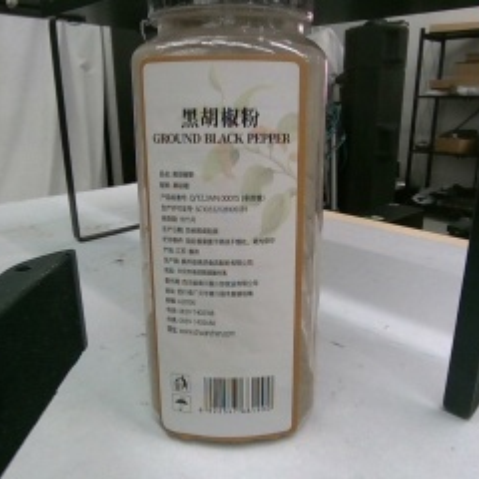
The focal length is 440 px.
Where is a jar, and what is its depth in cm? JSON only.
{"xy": [230, 66], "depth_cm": 14.1}
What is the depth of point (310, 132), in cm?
15.3
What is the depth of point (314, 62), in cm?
14.9
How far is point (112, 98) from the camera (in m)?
1.94
